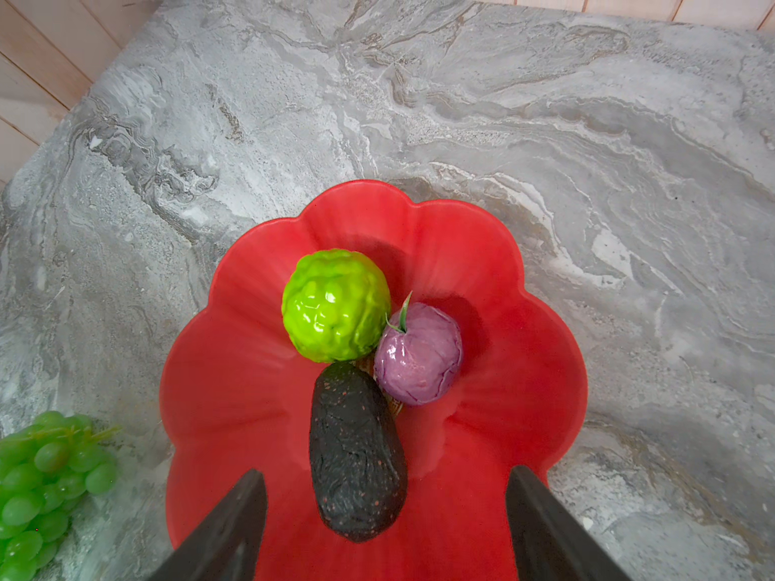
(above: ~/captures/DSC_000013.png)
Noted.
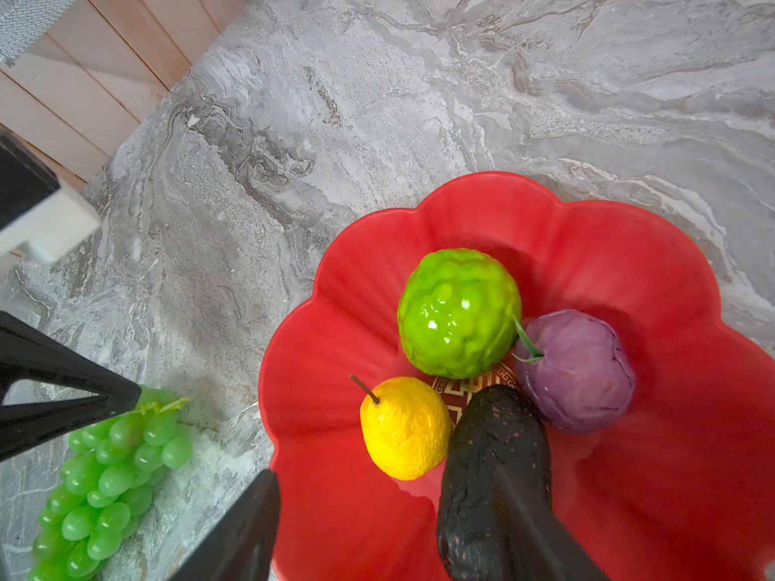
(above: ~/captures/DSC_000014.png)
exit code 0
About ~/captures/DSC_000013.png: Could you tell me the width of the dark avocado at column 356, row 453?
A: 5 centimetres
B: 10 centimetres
A
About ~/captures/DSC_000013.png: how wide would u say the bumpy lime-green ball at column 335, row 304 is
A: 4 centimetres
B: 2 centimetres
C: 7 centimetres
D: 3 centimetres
C
